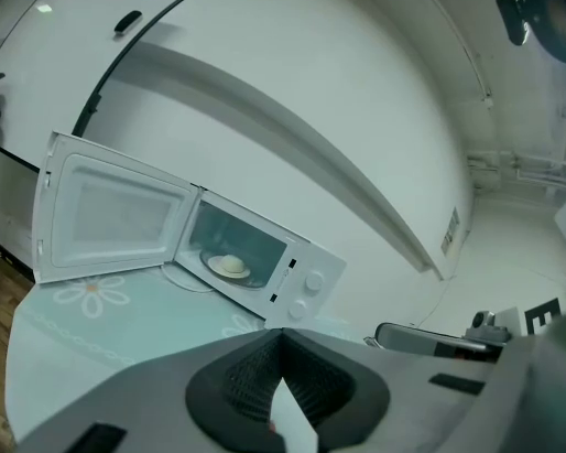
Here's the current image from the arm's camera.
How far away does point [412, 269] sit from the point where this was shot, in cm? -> 175.1 cm.
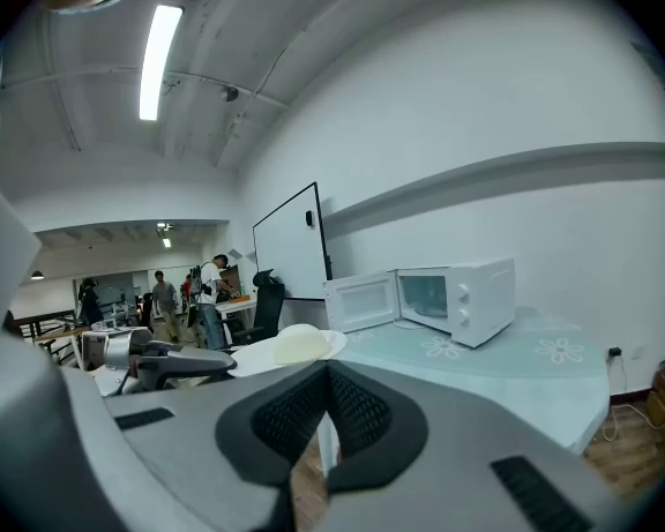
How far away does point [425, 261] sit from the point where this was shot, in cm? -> 109.1 cm.
